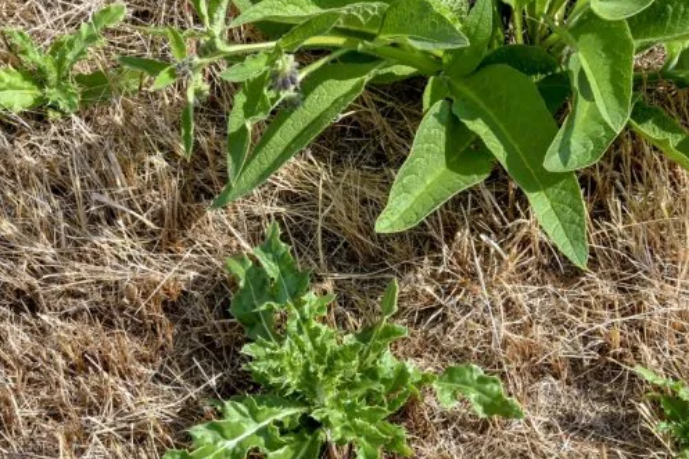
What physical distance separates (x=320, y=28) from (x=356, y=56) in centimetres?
40

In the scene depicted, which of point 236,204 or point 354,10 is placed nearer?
point 354,10

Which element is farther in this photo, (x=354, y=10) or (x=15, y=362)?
(x=15, y=362)

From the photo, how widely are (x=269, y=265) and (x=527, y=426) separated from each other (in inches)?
24.4

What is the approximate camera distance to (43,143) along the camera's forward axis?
259 centimetres

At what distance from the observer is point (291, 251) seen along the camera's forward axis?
2.54m

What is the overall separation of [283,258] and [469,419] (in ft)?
1.65

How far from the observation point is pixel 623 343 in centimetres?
248

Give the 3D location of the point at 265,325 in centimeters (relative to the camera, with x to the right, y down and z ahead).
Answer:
(-16, 19, 243)

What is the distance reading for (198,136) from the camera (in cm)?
256

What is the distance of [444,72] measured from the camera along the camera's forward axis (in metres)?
2.30

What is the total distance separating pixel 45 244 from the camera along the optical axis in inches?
101

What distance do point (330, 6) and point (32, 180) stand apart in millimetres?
807

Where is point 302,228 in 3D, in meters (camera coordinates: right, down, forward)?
(-0.09, 0.00, 2.55)

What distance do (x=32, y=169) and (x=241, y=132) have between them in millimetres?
587

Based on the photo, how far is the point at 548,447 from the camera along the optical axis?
8.07 feet

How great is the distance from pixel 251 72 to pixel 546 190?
62 cm

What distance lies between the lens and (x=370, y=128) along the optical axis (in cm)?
256

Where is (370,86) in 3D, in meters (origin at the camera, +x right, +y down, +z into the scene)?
(0.06, -0.30, 2.52)

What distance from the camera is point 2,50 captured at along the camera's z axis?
2.63m

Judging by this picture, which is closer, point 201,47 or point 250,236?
point 201,47
